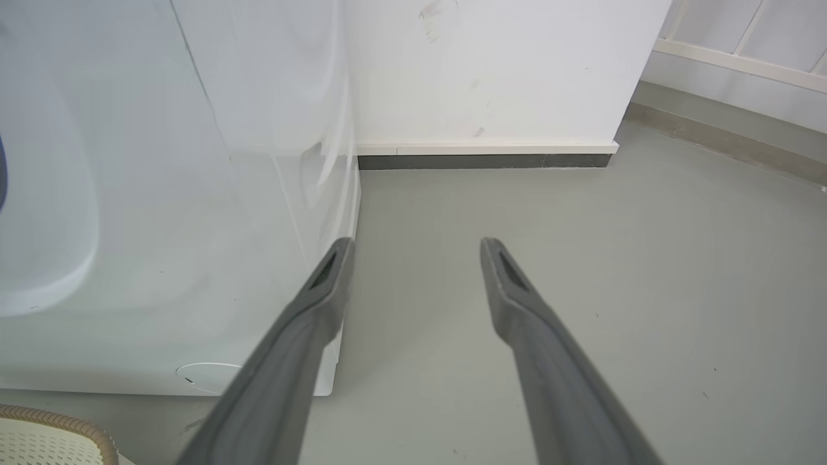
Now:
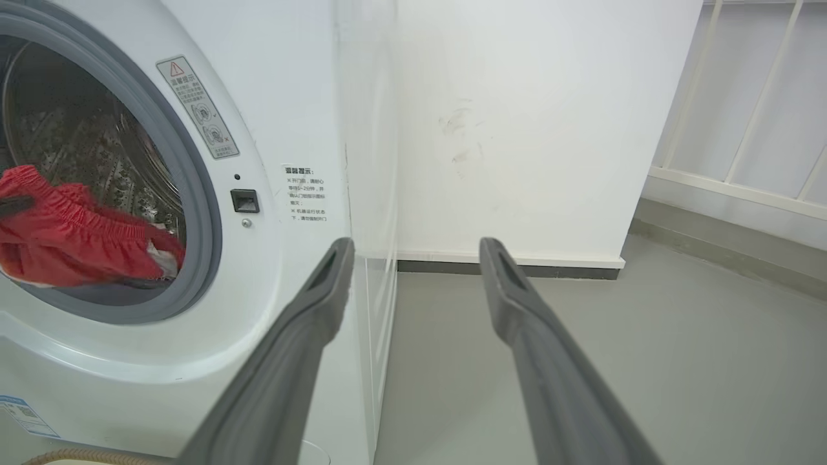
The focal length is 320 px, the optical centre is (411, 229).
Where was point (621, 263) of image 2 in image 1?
[614, 148]
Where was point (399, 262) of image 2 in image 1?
[361, 158]
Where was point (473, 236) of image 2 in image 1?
[448, 126]
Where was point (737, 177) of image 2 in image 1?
[748, 49]
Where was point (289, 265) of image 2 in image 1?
[92, 114]
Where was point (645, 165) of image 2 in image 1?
[659, 18]
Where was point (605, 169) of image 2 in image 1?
[611, 25]
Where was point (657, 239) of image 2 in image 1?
[651, 123]
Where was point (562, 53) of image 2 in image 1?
out of view
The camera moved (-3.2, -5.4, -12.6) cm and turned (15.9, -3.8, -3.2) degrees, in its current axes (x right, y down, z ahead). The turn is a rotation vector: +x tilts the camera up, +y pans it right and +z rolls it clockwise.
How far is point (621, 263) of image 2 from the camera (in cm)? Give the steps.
Match in image 1: (614, 148)
Lens distortion: small
Without the rotation = (614, 148) rotated by (-15.9, 3.8, 3.2) degrees = (641, 249)
Shift in x = 641 − 621 = 20 px
Pixels from centre = 641 − 411 = 230 px
Depth = (focal length × move right − pixels from centre × move ahead) ÷ shift = (320 × (-3.2) − 230 × (-12.6)) ÷ 20 = (-1024 − (-2898)) ÷ 20 = 1874 ÷ 20 = 93.7 cm
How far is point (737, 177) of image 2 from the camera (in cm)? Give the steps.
Match in image 1: (748, 49)
Lens distortion: too large to triangulate
Depth by eye ≈ 113.9 cm
